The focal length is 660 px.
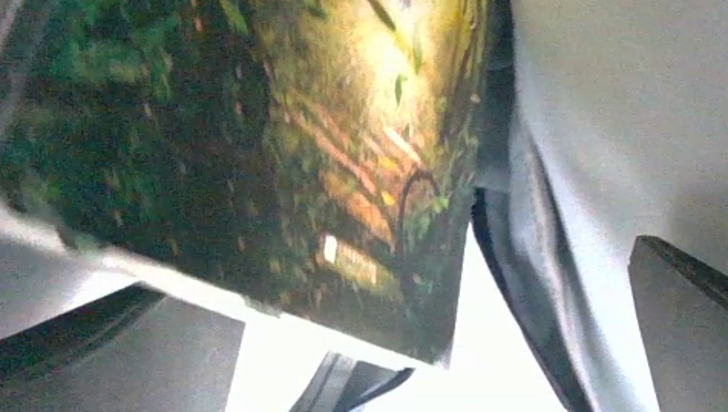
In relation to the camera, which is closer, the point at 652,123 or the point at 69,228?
the point at 69,228

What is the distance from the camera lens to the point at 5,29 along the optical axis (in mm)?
74

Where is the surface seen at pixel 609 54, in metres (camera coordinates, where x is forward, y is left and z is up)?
(0.149, -0.059, 0.036)

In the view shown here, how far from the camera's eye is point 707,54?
0.120 meters

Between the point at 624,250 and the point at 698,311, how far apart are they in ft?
0.214

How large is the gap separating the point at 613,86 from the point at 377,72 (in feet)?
0.194

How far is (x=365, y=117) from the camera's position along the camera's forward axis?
0.133 metres

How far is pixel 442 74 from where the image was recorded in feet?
0.547

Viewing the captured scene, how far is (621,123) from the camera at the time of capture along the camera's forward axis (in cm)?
15.2

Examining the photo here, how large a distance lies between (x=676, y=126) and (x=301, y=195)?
8.1 centimetres

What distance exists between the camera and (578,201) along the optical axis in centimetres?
18.4

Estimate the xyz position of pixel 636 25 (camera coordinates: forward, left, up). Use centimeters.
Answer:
(13.6, -6.0, 4.0)

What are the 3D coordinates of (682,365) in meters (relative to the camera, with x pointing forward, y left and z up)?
(0.113, -0.057, -0.029)

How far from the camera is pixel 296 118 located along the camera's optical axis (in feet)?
0.368

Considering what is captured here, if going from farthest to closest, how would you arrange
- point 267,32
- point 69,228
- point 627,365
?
point 627,365
point 267,32
point 69,228

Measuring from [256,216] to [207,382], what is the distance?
0.039 m

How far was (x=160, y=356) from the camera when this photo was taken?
108 mm

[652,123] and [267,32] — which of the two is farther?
[652,123]

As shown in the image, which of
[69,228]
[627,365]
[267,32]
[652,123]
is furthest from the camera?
[627,365]

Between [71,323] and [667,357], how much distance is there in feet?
0.331

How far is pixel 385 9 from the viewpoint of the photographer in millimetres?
137

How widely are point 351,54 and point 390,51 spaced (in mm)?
17
